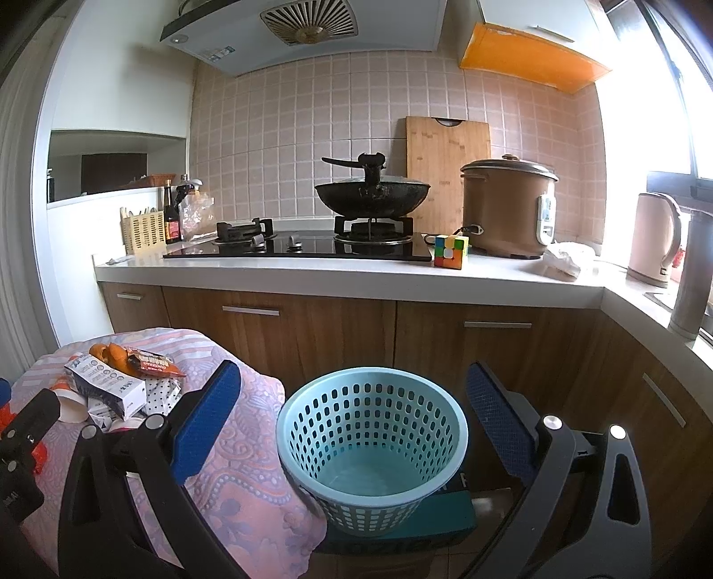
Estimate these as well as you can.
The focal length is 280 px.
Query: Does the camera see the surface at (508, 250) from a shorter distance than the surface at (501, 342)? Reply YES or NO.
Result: NO.
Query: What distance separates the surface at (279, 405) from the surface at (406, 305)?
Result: About 0.277 metres.
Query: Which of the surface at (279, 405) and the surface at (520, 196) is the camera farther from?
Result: The surface at (520, 196).
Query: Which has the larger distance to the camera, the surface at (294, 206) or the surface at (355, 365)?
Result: The surface at (294, 206).
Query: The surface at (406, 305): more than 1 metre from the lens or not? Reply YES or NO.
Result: NO.
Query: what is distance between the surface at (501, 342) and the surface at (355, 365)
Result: About 0.299 metres.
